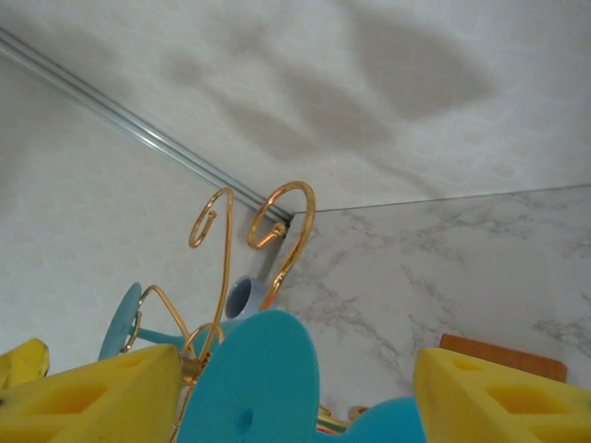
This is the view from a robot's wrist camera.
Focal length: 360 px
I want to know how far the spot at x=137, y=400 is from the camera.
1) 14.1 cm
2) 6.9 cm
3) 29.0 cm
2

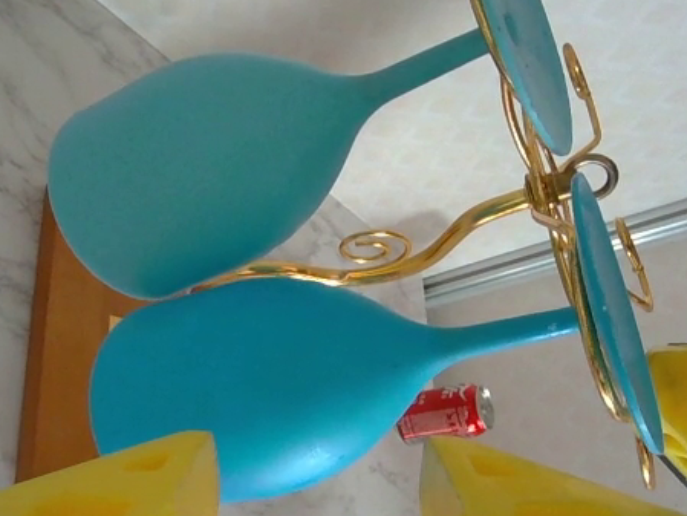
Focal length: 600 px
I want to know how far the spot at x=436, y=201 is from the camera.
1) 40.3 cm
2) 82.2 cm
2

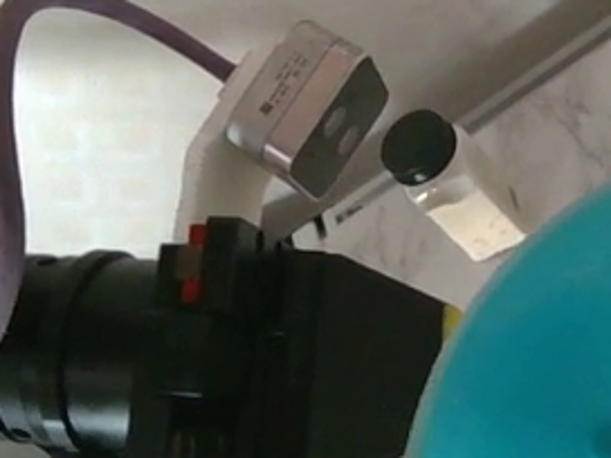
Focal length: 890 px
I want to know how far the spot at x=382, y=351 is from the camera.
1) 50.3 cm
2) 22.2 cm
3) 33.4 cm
2

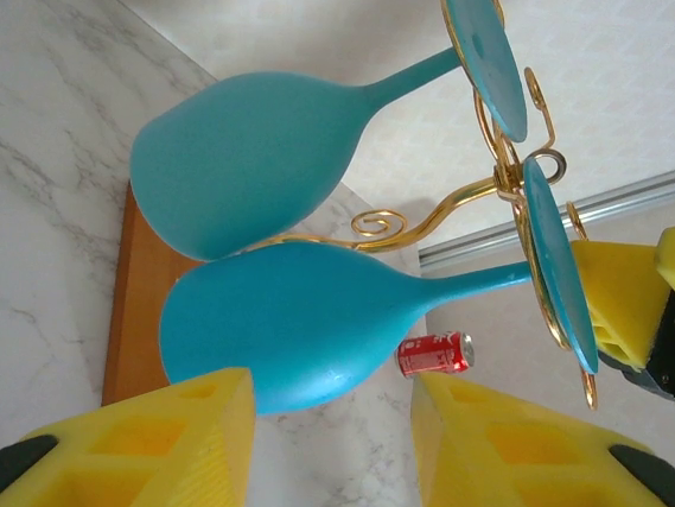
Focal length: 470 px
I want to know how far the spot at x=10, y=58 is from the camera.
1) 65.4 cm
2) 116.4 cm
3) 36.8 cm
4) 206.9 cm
3

